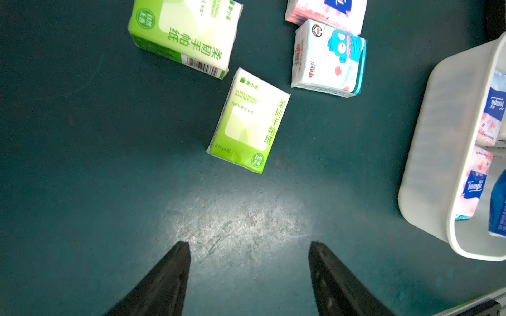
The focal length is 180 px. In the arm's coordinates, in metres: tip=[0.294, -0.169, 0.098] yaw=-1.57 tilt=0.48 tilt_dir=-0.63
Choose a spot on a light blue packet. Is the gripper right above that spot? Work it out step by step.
Light blue packet: pixel (328, 58)
Spot straight below the gripper: (225, 200)
Error right in the picture ≈ 0.092 m
Error up in the picture ≈ 0.128 m
Picture right, in the arm's axes = (cos(yaw), sin(yaw)) = (cos(-1.57), sin(-1.57)) = (0.001, -1.000)
Picture up, in the arm's axes = (-sin(yaw), cos(yaw)) = (1.000, 0.001)
Move = error right × picture right + error up × picture up = 0.092 × (0.001, -1.000) + 0.128 × (1.000, 0.001) = (0.128, -0.092) m
New position = tip + move = (0.294, -0.169) + (0.128, -0.092) = (0.422, -0.261) m
Length of the move = √(0.128² + (-0.092)²) = 0.158 m
Lined up (within 0.02 m)? 0.158 ≥ 0.02, so no
